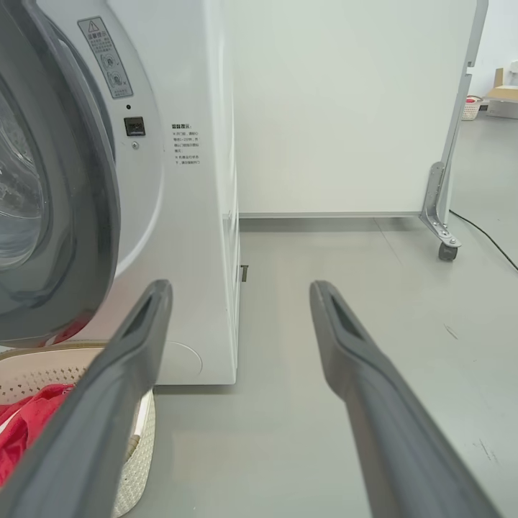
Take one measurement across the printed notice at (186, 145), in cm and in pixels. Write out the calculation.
Physical span: about 4.3 cm
Opposite edges: (184, 123), (188, 165)
Apparent span = sqrt((188 - 184)^2 + (165 - 123)^2) = 42 px
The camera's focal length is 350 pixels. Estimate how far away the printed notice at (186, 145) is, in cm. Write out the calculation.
Depth = focal length * physical span / apparent span = 350 * 4.3 / 42 = 35.8 cm
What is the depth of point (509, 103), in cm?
247.2
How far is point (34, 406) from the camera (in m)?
0.420
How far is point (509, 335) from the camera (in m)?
0.702
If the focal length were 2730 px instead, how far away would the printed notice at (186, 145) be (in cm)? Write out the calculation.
Depth = focal length * physical span / apparent span = 2730 * 4.3 / 42 = 279.5 cm
